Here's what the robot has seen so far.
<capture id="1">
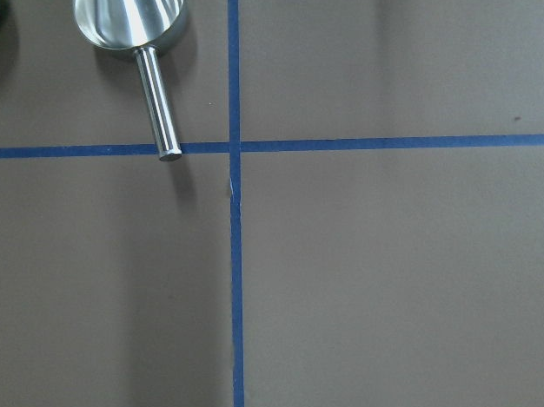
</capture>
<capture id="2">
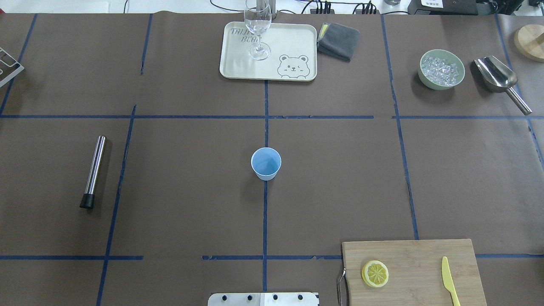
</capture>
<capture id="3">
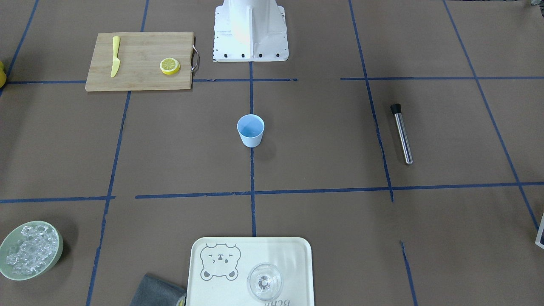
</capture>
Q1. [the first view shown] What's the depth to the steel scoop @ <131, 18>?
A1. The camera is 354 millimetres from the steel scoop @ <131, 18>.

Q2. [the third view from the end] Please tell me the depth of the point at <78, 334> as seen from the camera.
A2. 374 millimetres.

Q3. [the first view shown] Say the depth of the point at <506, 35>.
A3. Roughly 367 millimetres.

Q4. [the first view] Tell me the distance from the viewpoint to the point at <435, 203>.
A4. Its depth is about 367 millimetres.

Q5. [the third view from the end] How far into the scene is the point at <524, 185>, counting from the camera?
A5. It's roughly 365 millimetres from the lens.

